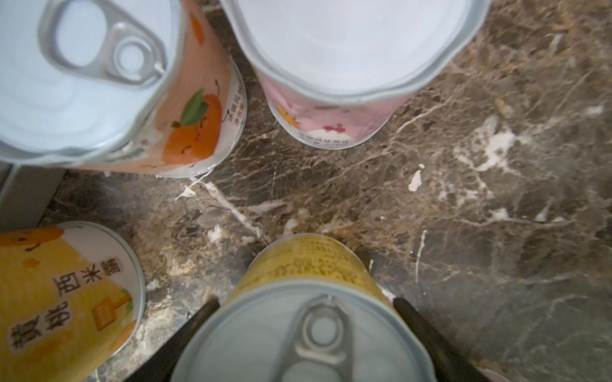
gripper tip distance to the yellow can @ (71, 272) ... 10.0 centimetres.
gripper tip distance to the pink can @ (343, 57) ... 9.2 centimetres.
